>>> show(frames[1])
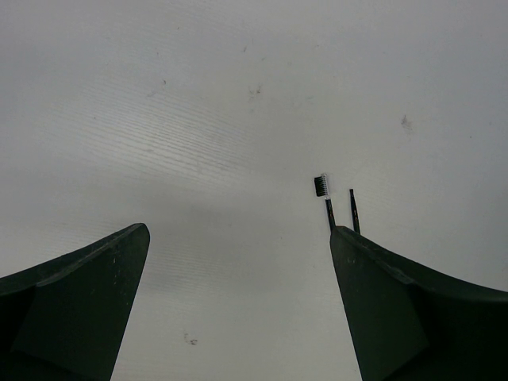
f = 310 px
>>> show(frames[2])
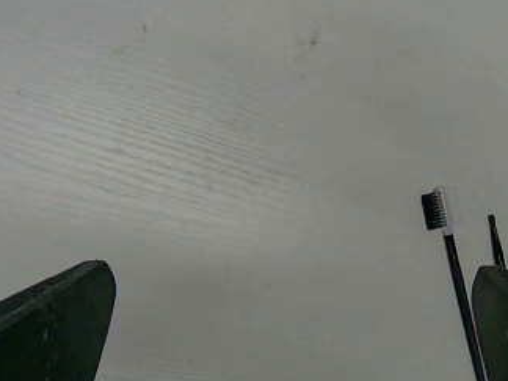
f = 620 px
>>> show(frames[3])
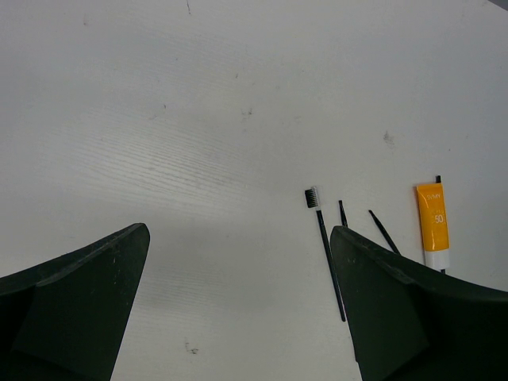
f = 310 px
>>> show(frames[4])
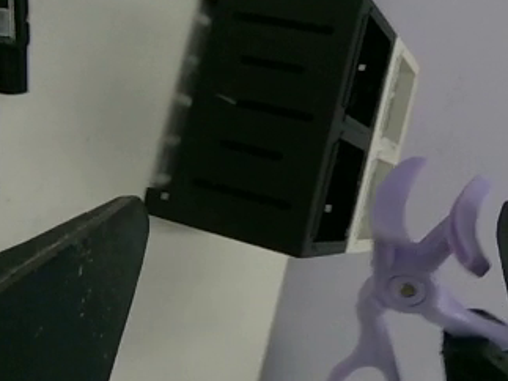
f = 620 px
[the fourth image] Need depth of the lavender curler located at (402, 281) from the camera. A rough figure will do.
Around 161 millimetres
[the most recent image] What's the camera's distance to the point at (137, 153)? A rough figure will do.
Around 447 millimetres
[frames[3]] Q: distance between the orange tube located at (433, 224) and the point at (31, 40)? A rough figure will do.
Around 504 millimetres
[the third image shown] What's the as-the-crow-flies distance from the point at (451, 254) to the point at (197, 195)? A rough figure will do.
Around 369 millimetres
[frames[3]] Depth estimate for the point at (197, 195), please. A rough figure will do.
Around 338 millimetres
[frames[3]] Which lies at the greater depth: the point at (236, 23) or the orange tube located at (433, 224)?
The orange tube located at (433, 224)
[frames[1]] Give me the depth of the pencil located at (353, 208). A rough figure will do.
Around 365 millimetres
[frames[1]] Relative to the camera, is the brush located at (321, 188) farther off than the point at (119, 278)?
Yes
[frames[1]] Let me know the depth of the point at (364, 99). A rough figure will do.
Around 358 millimetres
